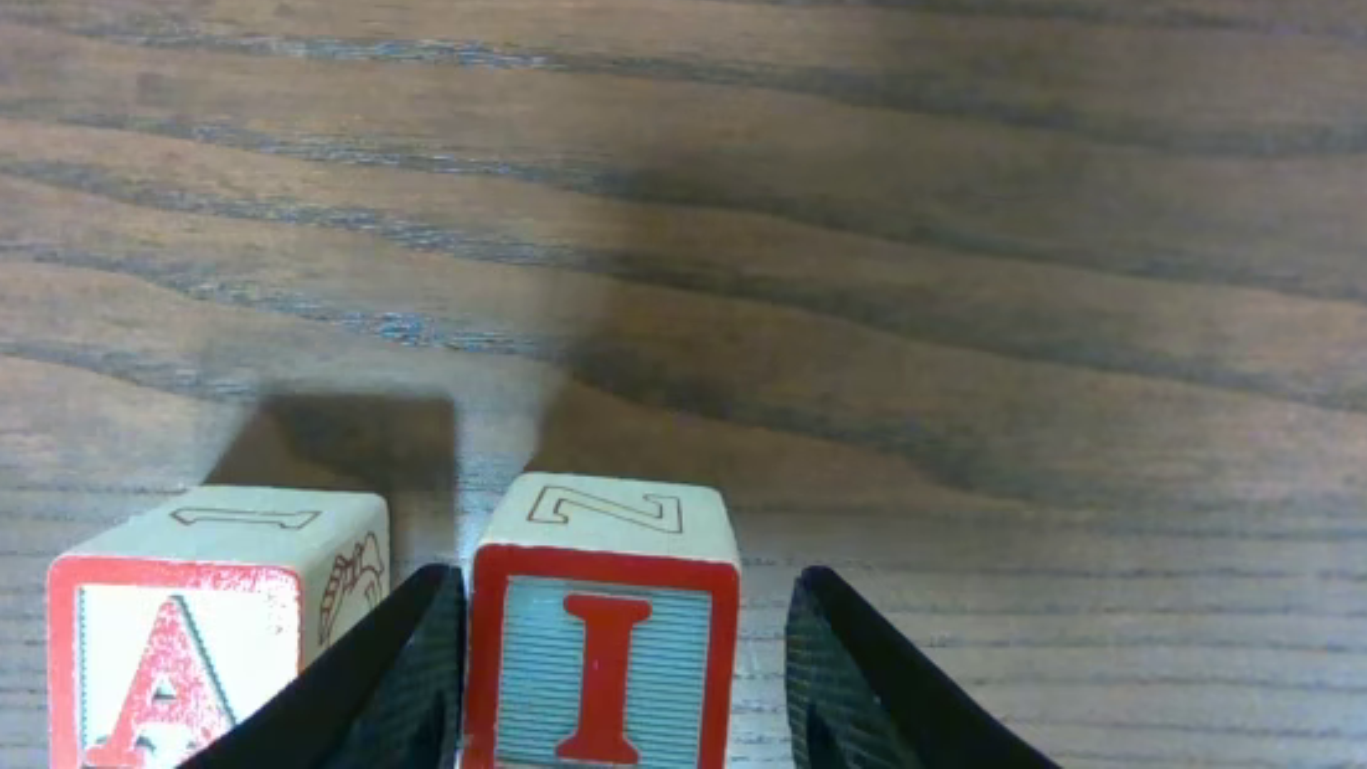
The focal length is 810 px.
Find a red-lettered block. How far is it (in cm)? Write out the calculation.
Position in the image: (604, 616)
Endpoints: (473, 618), (736, 634)
Span in the image = √((736 − 473)² + (634 − 618)²) = 263 px
True span ≈ 2.7 cm
Distance from the camera = focal length × true span ÷ span in the image = 810 × 2.7 ÷ 263 = 8.3 cm
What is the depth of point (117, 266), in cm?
11.8
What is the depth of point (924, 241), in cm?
11.4
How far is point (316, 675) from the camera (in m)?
0.067
